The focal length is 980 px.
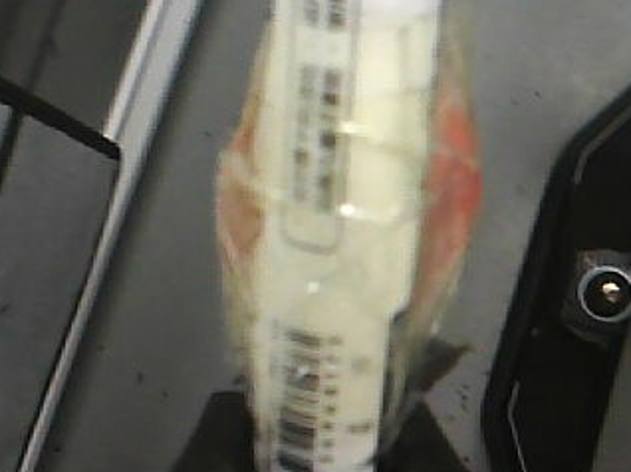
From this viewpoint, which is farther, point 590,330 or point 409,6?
point 590,330

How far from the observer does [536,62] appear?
3.465ft

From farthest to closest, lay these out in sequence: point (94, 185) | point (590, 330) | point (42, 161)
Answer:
point (590, 330), point (94, 185), point (42, 161)

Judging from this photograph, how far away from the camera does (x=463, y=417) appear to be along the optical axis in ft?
3.368

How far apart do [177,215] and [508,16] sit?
425 millimetres

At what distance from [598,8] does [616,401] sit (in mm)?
454

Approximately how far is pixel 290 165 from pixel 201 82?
3.361ft

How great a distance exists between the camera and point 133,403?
1062 mm

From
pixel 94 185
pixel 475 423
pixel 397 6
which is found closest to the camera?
pixel 397 6

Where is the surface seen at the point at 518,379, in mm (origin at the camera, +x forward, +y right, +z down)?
(912, 188, 133)

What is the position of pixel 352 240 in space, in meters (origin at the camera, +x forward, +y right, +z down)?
(0.089, 0.003, 0.000)

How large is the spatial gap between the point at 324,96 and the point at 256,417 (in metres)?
0.038

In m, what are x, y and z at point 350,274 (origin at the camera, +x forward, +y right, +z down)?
(0.090, 0.003, 0.004)

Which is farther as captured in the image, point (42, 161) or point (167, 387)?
point (167, 387)

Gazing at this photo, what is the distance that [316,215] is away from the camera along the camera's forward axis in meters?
0.088

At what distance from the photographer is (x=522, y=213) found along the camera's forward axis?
1.042 metres

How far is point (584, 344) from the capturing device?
0.886 meters

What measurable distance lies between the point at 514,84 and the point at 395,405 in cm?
99.7

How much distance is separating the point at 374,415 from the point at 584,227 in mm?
863

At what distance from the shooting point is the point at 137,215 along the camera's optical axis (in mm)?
1082

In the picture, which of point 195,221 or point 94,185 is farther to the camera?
point 195,221

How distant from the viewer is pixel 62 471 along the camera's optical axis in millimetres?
1062

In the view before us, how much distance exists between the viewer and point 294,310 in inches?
3.67
